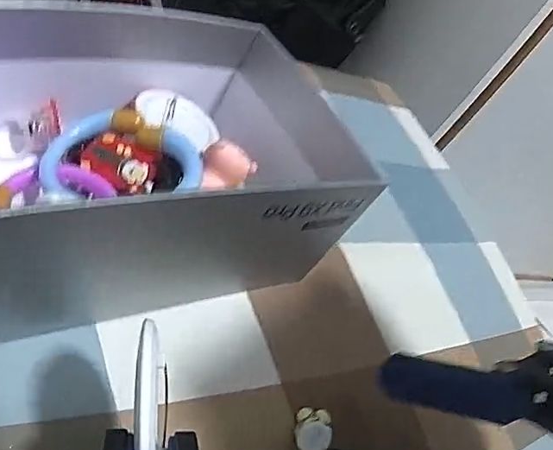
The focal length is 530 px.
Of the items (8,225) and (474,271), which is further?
(474,271)

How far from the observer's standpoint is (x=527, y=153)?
2.004ft

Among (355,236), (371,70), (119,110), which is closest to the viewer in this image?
(119,110)

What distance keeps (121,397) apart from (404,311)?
0.487 ft

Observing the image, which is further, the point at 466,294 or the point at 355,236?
the point at 466,294

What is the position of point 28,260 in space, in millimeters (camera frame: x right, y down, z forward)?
(-60, 8, 119)

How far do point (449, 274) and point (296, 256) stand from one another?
130 mm

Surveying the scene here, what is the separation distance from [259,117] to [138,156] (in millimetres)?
66

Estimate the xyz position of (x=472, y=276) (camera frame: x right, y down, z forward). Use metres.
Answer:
(0.119, 0.026, 0.305)

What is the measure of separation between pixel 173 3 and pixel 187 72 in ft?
1.403

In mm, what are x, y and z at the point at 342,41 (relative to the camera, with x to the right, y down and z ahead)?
(72, -185, 513)

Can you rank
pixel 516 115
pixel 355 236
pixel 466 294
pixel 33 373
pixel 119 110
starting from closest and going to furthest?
1. pixel 33 373
2. pixel 119 110
3. pixel 355 236
4. pixel 466 294
5. pixel 516 115

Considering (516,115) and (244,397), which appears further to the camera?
(516,115)

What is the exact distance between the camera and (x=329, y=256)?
0.249 metres

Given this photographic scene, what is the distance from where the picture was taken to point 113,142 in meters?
0.190

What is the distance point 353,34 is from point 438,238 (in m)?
0.280

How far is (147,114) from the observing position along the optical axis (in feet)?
0.692

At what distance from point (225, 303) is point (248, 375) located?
0.030m

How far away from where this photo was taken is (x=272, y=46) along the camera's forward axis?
0.740ft

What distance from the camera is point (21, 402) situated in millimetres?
136

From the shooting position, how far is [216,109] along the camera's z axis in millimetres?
257

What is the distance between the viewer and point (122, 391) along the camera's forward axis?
0.511 ft

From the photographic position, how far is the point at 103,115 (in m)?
0.192
